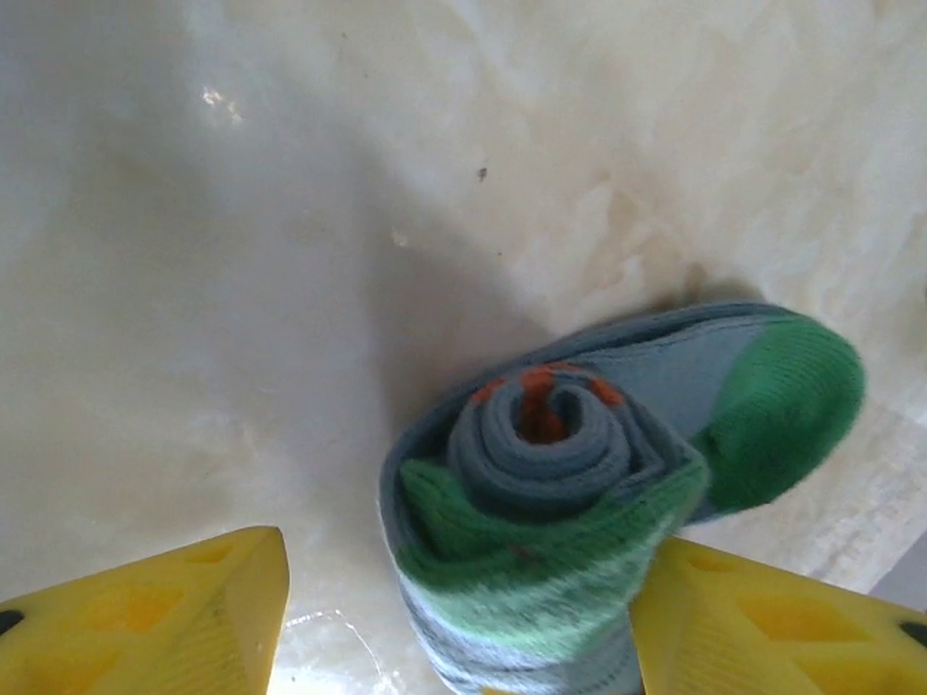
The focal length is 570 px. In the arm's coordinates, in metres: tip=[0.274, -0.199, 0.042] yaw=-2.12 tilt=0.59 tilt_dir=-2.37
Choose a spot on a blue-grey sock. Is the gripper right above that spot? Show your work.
Blue-grey sock: at (580, 493)
Where the gripper would land: (458, 560)
Error right in the image ~ 0.016 m
Error up in the image ~ 0.014 m
Image right, in the arm's axes = (cos(yaw), sin(yaw)) = (cos(-2.12), sin(-2.12)) = (-0.522, -0.853)
Image up, in the arm's axes = (-sin(yaw), cos(yaw)) = (0.853, -0.522)
Move = error right * image right + error up * image up = 0.016 * (-0.522, -0.853) + 0.014 * (0.853, -0.522) = (0.004, -0.021) m
New position = tip + move = (0.274, -0.199) + (0.004, -0.021) = (0.278, -0.220) m
Length of the move = sqrt(0.004**2 + (-0.021)**2) = 0.021 m
Lined up (within 0.02 m)? 0.021 >= 0.02, so no
